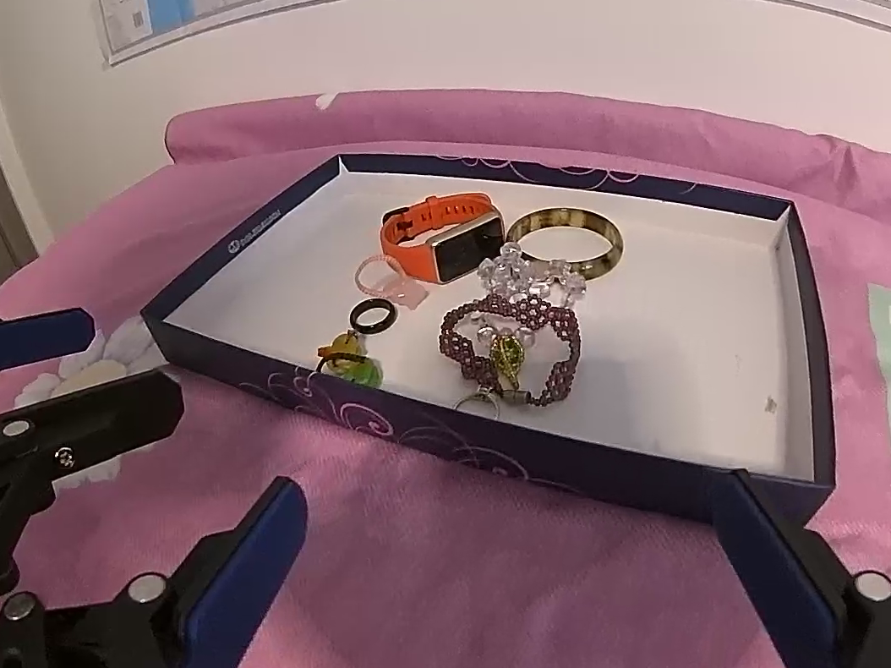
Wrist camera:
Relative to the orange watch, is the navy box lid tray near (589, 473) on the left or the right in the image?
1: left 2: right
2
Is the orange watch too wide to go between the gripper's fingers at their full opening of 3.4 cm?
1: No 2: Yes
2
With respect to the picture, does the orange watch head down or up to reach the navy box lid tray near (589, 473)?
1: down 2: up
1
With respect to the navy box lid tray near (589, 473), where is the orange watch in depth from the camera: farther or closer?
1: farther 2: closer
1
